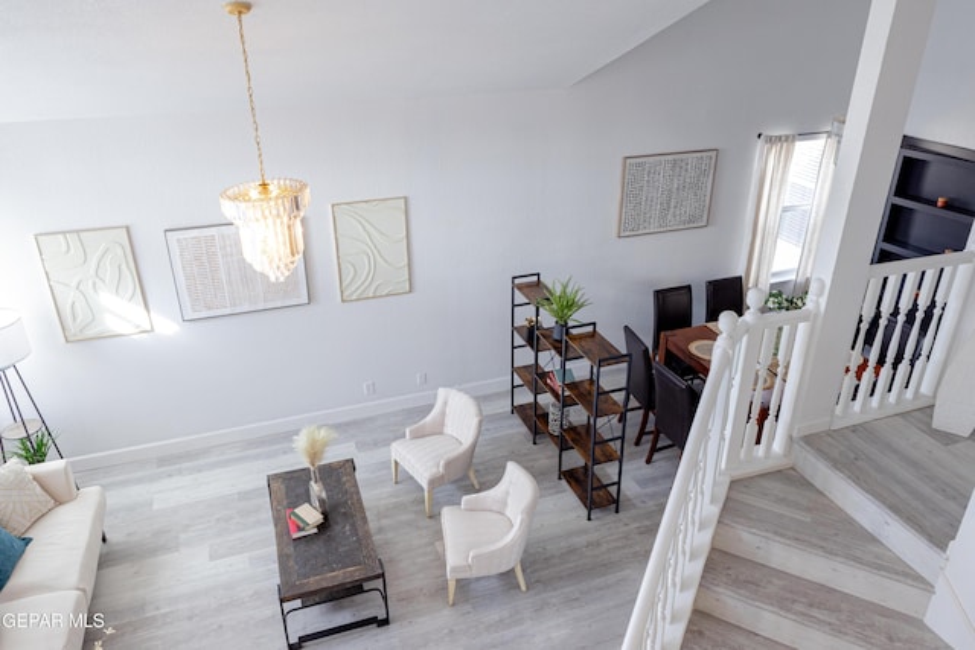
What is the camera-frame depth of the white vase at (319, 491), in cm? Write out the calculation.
Edge pixels: (317, 465), (322, 514)
True size parallel to the image plane ≈ 32.4 cm
Apparent size = √((322 - 317)² + (514 - 465)²) = 49 px
Focal length ≈ 680 px
Depth = focal length × true size / apparent size = 680 × 32.4 / 49 = 449.6 cm
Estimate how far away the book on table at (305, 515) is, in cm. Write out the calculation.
Edge pixels: (298, 506), (317, 526)
True size parallel to the image plane ≈ 18.0 cm
Apparent size = √((317 - 298)² + (526 - 506)²) = 28 px
Depth = focal length × true size / apparent size = 680 × 18.0 / 28 = 437.1 cm
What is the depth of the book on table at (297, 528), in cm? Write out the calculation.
Edge pixels: (287, 509), (317, 532)
True size parallel to the image plane ≈ 24.4 cm
Apparent size = √((317 - 287)² + (532 - 509)²) = 38 px
Depth = focal length × true size / apparent size = 680 × 24.4 / 38 = 436.6 cm
